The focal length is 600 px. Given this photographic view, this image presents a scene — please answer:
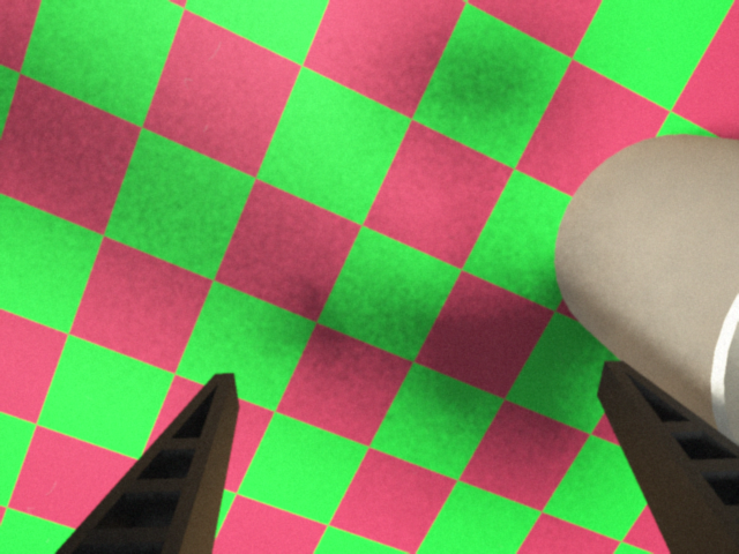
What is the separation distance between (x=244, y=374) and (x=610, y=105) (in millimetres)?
177

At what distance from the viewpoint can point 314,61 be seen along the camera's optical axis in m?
0.21

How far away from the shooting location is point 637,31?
21.9 centimetres

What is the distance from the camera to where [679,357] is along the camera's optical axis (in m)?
0.15

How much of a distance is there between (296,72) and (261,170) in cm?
3.7

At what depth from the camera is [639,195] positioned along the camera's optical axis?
19.3 centimetres

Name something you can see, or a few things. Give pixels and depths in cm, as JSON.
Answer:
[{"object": "mug", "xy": [662, 267], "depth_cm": 16.6}]

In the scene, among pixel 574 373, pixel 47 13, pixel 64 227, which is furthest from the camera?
pixel 574 373

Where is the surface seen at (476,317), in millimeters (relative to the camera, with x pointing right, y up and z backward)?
(44, -17, -247)

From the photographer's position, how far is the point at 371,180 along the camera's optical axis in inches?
9.00

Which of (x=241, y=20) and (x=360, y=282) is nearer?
(x=241, y=20)

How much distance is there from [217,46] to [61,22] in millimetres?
53

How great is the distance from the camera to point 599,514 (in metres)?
0.28

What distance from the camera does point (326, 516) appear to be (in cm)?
27.1

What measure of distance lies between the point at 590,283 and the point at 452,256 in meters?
0.05

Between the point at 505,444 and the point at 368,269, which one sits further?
the point at 505,444

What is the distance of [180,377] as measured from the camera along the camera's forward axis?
0.25 m

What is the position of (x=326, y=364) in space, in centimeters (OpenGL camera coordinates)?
(-1.8, -3.6, -24.9)
